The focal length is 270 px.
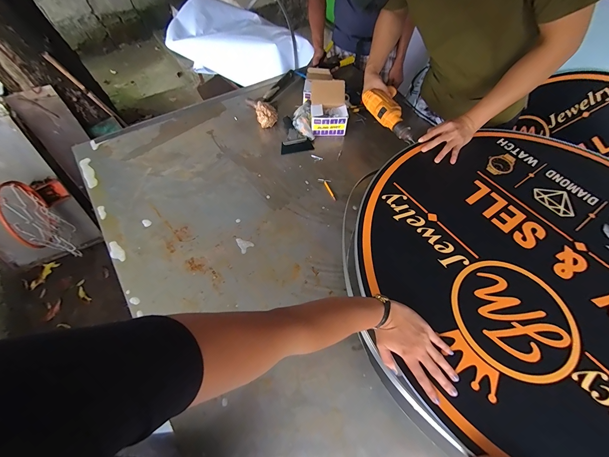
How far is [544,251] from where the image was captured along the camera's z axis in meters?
0.63

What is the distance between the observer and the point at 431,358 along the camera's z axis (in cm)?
47.5

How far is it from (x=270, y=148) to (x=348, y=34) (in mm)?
701

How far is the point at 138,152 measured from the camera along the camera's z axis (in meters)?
1.00

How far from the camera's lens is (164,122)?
42.19 inches

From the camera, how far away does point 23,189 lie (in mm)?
1322

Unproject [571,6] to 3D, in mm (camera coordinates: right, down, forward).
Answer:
(549, -456, 560)

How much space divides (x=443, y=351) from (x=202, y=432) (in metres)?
0.51

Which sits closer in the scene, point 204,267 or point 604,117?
point 204,267

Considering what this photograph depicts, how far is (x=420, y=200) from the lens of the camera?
706mm

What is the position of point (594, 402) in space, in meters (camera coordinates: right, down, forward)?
(0.510, 0.306, 0.479)

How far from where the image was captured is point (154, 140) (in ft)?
3.37

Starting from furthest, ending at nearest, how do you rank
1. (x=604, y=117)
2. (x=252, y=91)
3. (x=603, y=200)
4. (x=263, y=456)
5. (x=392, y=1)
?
(x=604, y=117) > (x=252, y=91) > (x=392, y=1) > (x=603, y=200) > (x=263, y=456)

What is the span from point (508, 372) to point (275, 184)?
0.76 metres

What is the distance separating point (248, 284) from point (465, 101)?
938 millimetres

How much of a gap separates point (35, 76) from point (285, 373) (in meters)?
1.86

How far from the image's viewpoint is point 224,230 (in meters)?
0.82

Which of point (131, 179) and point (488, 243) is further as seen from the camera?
point (131, 179)

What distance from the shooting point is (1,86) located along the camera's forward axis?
1.46 m

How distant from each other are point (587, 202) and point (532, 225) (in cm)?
20.1

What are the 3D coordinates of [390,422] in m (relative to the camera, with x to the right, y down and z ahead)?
(0.183, 0.411, 0.578)

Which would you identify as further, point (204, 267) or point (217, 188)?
point (217, 188)

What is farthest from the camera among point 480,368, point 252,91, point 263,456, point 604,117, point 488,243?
point 604,117
